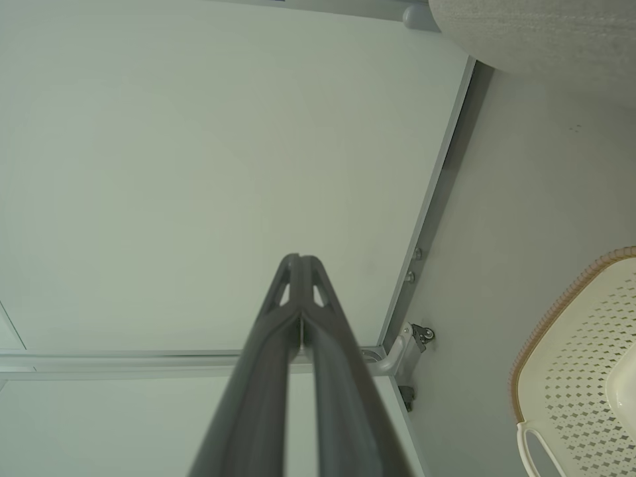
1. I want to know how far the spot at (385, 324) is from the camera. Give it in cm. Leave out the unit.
113.9
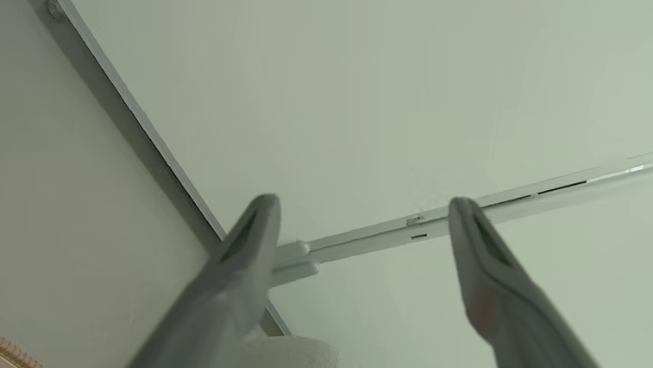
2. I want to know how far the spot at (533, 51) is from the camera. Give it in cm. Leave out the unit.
71.6
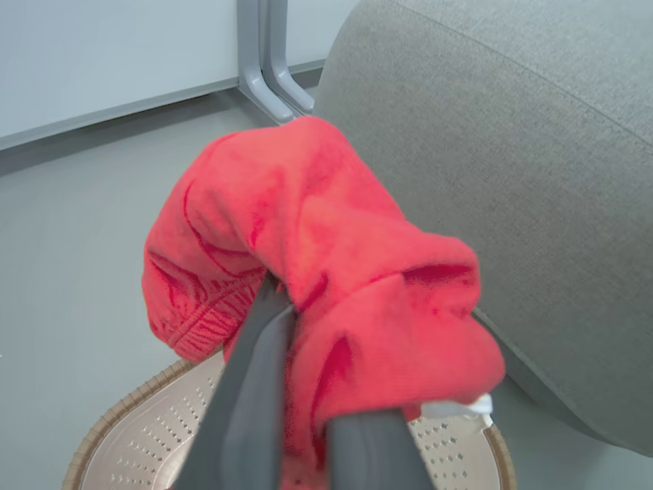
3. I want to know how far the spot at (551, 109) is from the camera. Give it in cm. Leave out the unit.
28.0
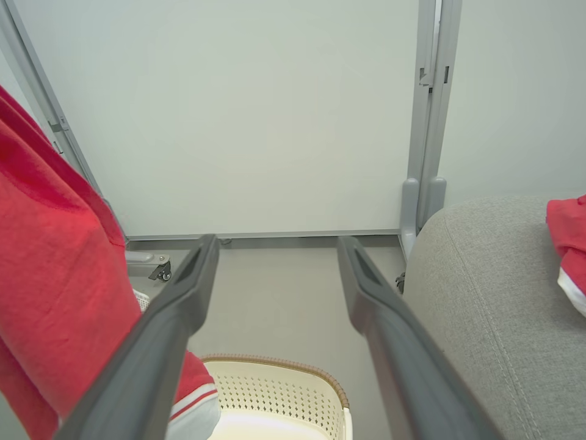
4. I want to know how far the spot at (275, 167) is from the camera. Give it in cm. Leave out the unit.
86.2
